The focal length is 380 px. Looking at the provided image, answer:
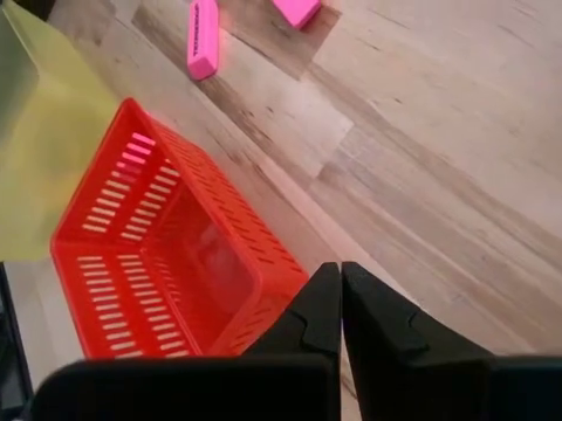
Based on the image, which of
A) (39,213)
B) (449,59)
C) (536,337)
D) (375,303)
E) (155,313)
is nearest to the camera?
(375,303)

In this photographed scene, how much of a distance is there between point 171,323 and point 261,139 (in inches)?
5.00

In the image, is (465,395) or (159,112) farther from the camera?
(159,112)

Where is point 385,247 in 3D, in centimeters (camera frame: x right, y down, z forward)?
(4.8, 1.7, 16.9)

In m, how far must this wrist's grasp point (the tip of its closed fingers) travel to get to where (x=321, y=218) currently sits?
0.088

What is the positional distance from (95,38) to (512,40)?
0.404 meters

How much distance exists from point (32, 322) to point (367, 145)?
1.267 feet

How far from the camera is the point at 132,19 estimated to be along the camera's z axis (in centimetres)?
36.5

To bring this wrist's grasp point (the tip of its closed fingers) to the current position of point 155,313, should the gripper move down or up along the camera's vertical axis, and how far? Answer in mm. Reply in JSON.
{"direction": "down", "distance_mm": 45}

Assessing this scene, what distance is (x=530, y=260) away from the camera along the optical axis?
5.22 inches

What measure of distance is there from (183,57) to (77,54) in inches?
7.20

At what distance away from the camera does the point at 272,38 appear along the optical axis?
24.0 centimetres

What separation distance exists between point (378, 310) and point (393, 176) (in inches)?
4.34

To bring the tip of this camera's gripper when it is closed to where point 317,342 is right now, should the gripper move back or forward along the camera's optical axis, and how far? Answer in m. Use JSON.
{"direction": "back", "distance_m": 0.046}

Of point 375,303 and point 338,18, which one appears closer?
point 375,303

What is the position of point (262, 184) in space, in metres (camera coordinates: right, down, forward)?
(-0.010, -0.015, 0.225)

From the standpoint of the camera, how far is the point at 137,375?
0.036 meters

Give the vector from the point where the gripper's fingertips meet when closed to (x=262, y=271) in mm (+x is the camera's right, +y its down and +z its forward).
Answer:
(-25, 4, 36)

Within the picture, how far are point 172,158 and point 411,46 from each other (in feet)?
0.411

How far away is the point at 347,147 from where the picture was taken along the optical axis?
19.2 centimetres

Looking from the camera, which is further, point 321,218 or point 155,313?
point 155,313

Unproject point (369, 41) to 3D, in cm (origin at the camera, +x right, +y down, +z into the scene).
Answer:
(4.6, -8.7, 19.3)

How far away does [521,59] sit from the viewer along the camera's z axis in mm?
145

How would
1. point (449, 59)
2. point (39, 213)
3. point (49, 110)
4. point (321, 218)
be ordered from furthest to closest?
1. point (39, 213)
2. point (49, 110)
3. point (321, 218)
4. point (449, 59)

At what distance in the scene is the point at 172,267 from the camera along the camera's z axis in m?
0.261

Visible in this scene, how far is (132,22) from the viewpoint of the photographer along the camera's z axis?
364 millimetres

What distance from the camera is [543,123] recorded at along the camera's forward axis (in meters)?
0.136
